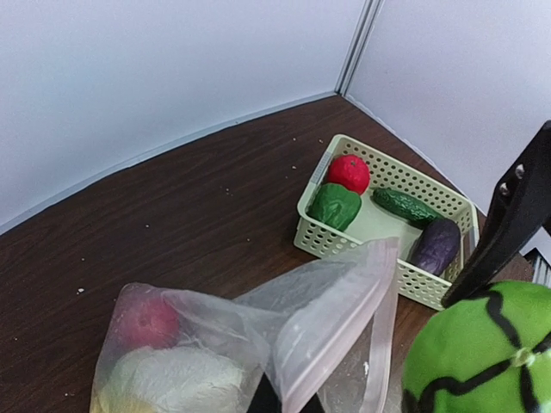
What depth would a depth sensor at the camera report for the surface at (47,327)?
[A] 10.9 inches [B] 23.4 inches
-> A
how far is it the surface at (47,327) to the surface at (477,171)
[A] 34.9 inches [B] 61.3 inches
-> A
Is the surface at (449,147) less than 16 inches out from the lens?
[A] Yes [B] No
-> B
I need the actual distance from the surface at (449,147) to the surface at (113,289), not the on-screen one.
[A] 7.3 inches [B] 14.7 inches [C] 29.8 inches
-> C
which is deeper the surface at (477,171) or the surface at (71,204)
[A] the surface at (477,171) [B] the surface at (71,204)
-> A
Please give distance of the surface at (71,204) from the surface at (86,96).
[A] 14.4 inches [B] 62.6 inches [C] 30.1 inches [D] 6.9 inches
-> D
